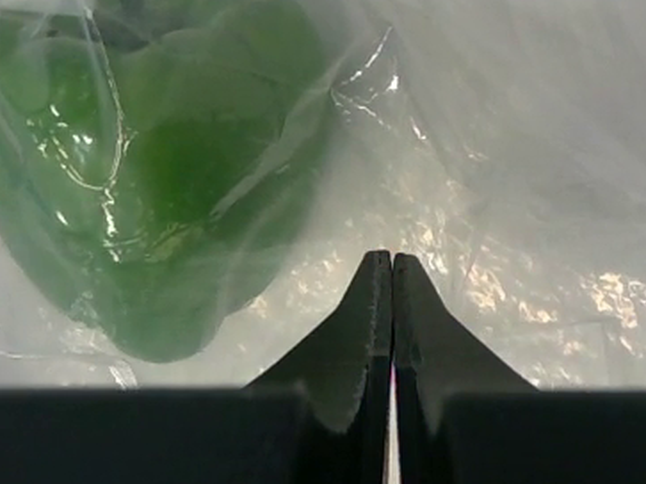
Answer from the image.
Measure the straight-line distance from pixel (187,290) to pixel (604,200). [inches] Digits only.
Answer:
3.8
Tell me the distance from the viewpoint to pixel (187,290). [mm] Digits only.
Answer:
157
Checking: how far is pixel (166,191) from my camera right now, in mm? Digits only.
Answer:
133
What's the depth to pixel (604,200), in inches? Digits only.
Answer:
6.2
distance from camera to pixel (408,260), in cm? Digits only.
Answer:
14.0
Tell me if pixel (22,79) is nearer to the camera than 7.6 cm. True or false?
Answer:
False
